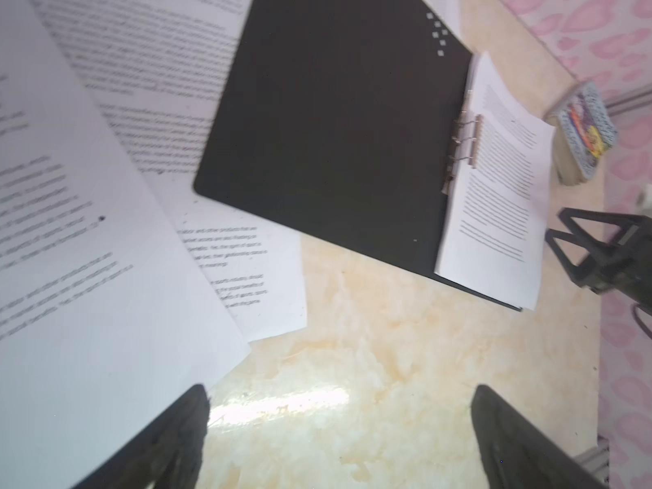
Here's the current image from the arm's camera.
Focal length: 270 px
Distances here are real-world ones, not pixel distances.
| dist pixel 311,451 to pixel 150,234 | 22 centimeters |
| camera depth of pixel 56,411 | 18 centimeters |
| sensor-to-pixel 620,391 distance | 58 centimeters |
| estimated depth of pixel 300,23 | 26 centimeters |
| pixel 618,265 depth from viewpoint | 32 centimeters |
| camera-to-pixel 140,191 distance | 20 centimeters |
